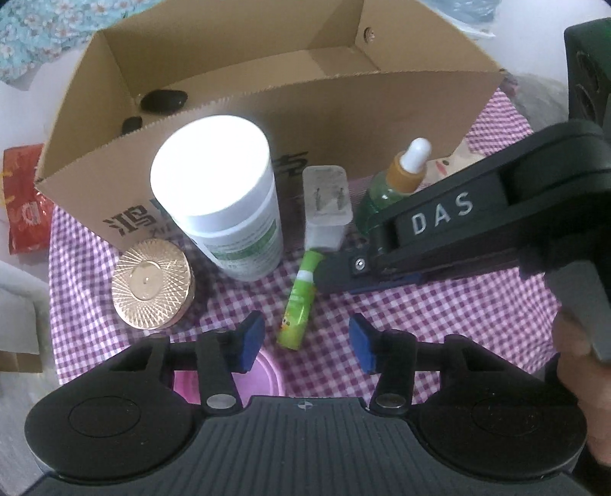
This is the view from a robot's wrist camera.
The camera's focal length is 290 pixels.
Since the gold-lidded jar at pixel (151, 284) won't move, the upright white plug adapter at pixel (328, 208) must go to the left in the image to meet it.
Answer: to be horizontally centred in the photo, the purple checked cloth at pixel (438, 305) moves left.
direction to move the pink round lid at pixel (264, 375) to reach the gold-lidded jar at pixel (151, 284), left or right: left
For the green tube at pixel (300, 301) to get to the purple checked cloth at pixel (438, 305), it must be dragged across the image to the right.
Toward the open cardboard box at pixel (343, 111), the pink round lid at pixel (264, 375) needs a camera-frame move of 4.6 centimetres to the right, 15.2 centimetres up and 1.8 centimetres back.
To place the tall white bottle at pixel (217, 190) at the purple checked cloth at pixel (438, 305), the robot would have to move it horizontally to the right in the image.
